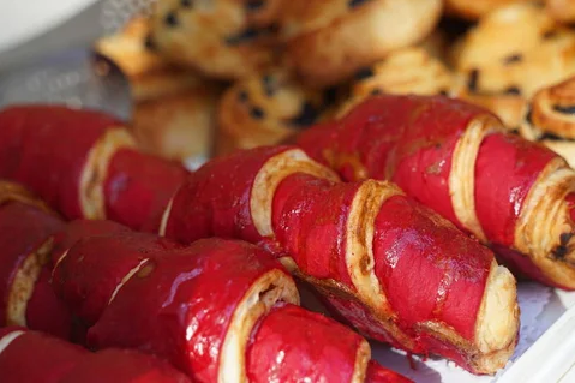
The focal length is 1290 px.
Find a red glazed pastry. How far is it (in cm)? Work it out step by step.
Pixel: (358, 252)
Edges: (195, 173), (516, 329)
Span in the image = √((516 − 195)² + (329 − 173)²) = 357 px
Physical span ≈ 12.4 cm
Depth = focal length × physical span ÷ span in the image = 1290 × 12.4 ÷ 357 = 44.8 cm
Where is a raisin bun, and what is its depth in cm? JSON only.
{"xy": [355, 13], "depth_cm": 63.5}
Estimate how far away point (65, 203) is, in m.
0.57
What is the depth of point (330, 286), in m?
0.45
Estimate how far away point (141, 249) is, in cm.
45.7
